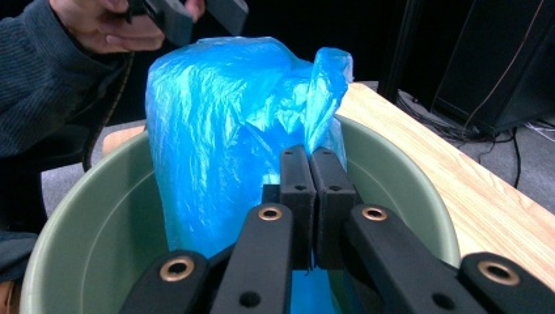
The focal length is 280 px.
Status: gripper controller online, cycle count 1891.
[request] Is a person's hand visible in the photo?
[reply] Yes, a hand can be seen at the upper left.
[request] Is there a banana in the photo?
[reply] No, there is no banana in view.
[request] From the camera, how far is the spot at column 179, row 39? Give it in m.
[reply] Somewhere near 0.198 m.
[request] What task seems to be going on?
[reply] Handling a plastic bag at a round container
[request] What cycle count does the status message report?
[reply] 1891 cycles
